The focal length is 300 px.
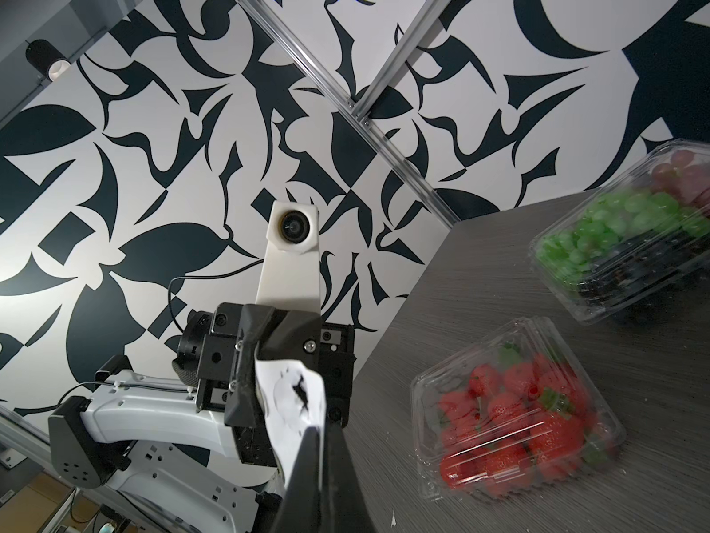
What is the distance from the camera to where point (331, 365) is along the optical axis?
0.191 meters

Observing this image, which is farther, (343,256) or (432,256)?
(432,256)

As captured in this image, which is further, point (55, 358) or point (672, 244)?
point (55, 358)

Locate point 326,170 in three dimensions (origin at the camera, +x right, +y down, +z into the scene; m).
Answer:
(-0.082, -0.241, 0.805)

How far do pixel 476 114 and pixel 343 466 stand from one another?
691 mm

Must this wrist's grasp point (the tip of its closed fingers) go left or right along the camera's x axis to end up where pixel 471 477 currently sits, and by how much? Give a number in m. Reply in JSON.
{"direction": "right", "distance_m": 0.133}

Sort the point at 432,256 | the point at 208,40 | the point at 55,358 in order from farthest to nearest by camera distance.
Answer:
the point at 432,256, the point at 208,40, the point at 55,358

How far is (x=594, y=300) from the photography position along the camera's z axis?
0.356 metres

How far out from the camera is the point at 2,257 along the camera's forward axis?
21.03 inches

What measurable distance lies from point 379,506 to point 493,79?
654 mm

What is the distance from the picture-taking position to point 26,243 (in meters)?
0.549

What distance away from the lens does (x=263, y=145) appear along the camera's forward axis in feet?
2.429

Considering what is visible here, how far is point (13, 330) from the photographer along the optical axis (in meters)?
0.539

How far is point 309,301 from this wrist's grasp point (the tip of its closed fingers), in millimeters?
116

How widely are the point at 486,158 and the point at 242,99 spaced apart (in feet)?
1.953

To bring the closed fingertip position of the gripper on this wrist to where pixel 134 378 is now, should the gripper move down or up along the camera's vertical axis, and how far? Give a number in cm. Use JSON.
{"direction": "down", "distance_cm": 6.9}

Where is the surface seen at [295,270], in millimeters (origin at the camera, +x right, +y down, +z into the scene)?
(-42, 3, 202)

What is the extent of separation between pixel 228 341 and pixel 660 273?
1.336ft

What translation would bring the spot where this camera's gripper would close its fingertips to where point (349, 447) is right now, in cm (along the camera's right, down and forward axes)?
(-0.4, 28.9, 50.5)

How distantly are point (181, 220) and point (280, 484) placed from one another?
558 millimetres

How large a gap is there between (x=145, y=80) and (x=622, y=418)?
0.974m

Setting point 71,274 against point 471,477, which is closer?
point 471,477

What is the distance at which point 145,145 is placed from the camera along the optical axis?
0.637m

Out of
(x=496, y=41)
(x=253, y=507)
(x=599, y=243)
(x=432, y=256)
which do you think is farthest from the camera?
(x=432, y=256)

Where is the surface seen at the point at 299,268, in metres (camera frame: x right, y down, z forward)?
(-0.039, 0.001, 0.202)

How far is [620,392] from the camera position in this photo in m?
0.340

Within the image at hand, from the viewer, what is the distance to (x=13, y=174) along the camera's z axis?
1.784ft
